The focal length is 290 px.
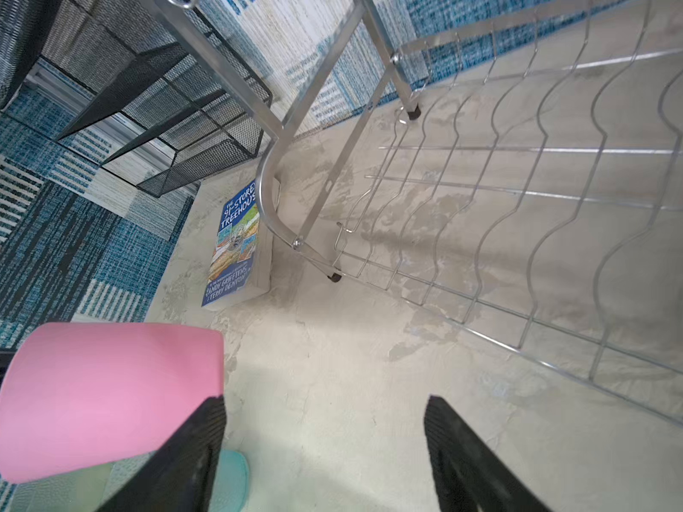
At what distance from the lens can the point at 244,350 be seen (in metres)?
0.39

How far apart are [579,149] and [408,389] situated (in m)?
0.24

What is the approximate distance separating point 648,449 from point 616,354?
0.163 feet

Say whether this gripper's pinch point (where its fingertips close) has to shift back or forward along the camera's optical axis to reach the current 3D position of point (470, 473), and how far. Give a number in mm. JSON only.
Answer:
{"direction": "back", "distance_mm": 25}

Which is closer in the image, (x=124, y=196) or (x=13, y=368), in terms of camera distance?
(x=13, y=368)

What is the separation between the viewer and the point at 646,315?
0.20m

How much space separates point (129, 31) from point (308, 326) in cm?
51.6

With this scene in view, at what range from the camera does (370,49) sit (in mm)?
407

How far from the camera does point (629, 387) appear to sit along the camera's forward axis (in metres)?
0.19

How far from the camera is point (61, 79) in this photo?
1.625 feet

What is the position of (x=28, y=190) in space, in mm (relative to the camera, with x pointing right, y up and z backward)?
(-595, 117, -510)

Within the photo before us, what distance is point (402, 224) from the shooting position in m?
0.33

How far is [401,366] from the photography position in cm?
27.1

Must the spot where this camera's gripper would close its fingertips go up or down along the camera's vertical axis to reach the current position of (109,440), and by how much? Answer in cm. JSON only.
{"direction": "down", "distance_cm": 4.3}

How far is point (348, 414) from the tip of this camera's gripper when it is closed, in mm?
206

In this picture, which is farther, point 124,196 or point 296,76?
point 124,196

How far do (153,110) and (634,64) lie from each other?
0.72m

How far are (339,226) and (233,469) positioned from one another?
0.28m

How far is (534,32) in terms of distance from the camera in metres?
0.35

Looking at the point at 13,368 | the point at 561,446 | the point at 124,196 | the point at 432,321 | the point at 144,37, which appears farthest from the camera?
the point at 124,196

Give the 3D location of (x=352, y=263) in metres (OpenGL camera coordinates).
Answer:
(0.013, -0.008, -0.348)

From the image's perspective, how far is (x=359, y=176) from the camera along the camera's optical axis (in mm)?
403

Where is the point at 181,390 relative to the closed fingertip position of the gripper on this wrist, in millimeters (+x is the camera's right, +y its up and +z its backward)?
(-88, -25, -71)

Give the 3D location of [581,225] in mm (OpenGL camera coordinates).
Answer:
(190, 23, -240)

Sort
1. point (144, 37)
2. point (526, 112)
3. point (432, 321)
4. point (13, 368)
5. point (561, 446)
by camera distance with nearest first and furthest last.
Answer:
point (13, 368) → point (561, 446) → point (432, 321) → point (526, 112) → point (144, 37)

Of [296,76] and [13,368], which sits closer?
[13,368]

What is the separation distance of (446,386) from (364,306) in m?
0.11
